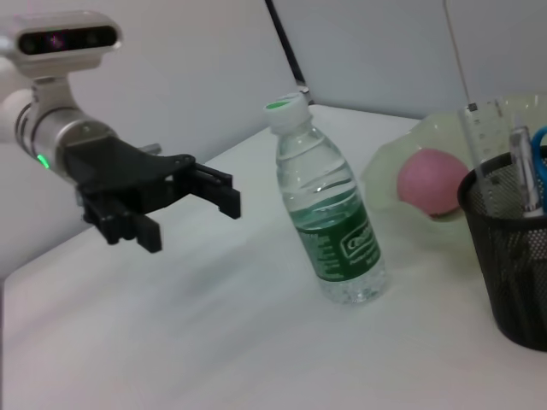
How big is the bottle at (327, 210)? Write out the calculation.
Actual size ≈ 17.9 cm
Edge pixels: (282, 97), (363, 299)
Size in the image = √((363 − 282)² + (299 − 97)²) = 218 px
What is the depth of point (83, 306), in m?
0.619
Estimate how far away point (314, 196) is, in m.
0.386
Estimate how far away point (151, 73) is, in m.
0.844
